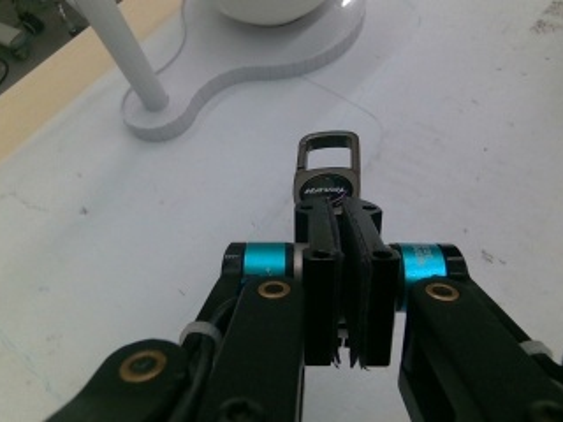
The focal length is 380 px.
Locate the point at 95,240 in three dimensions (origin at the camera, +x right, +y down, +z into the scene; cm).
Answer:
(-13.0, 2.0, 27.2)

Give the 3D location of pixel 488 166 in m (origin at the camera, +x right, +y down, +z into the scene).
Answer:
(0.152, -0.033, 0.273)

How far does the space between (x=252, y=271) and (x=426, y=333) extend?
0.134 feet

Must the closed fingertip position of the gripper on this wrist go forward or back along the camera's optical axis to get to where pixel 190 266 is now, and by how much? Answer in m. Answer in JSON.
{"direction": "forward", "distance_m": 0.145}

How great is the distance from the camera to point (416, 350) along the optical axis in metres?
0.071

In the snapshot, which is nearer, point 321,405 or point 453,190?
point 321,405

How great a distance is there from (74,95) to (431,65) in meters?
0.325

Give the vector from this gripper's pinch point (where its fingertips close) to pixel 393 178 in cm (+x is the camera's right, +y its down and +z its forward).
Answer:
(6.7, -3.0, 16.2)

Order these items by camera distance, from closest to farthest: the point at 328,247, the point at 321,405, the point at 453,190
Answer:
the point at 328,247 → the point at 321,405 → the point at 453,190

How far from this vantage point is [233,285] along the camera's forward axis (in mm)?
86

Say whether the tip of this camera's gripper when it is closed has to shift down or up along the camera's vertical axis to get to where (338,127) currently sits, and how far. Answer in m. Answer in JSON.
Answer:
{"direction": "up", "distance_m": 0.073}

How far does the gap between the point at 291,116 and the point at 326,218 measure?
8.43 inches

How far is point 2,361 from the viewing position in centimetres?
23.9

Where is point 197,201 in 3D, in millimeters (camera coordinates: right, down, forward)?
(-60, -7, 279)

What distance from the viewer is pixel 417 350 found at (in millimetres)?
69

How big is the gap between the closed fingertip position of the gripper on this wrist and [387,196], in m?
0.168

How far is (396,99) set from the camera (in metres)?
0.309

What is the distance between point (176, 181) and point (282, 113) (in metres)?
0.101

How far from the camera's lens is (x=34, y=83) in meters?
0.374

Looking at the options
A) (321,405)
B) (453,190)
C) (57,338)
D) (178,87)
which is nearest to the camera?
(321,405)

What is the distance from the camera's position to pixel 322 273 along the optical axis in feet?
0.272

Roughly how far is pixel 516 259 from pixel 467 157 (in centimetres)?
8.2

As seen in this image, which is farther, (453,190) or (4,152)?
(4,152)

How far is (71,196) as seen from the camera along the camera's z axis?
0.953 feet

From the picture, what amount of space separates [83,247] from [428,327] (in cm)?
26.3

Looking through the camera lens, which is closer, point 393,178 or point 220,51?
point 393,178

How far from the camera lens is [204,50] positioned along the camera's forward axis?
333 mm
